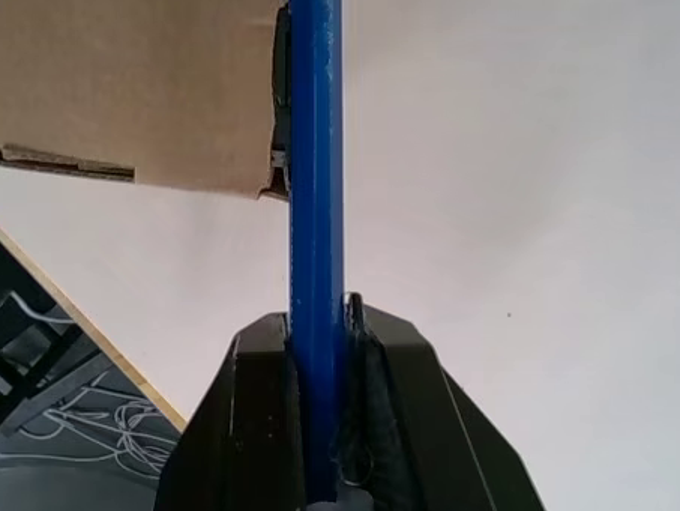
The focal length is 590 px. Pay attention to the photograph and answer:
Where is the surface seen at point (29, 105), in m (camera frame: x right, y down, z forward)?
(-0.060, -0.029, 0.110)

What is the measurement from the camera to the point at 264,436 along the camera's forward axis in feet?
0.215

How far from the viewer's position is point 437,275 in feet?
0.678

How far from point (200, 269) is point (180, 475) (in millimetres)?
156

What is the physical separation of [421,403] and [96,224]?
0.554ft

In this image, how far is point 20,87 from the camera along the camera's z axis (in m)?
0.109

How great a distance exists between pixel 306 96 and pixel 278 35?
0.071 feet

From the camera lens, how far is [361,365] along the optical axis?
3.32 inches

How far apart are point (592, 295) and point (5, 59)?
187mm

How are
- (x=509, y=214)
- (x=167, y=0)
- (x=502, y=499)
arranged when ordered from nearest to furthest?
(x=502, y=499) < (x=167, y=0) < (x=509, y=214)

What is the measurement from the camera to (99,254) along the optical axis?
0.212m

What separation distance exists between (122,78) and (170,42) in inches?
0.46

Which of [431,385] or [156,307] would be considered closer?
[431,385]

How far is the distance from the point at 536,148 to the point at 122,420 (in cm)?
83.6

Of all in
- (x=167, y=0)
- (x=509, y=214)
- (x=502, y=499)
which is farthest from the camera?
(x=509, y=214)

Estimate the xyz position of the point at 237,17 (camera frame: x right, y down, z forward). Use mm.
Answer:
(-18, -41, 103)

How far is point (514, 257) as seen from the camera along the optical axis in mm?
203

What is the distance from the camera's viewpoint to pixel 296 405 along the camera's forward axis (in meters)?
0.072

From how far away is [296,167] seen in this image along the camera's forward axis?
8.5 cm

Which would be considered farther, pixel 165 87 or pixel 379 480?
pixel 165 87

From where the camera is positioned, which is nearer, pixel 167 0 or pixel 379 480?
pixel 379 480

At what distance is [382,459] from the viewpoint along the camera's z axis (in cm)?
7.2

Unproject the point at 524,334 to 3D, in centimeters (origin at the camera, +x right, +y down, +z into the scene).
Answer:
(6.5, 2.8, 21.8)
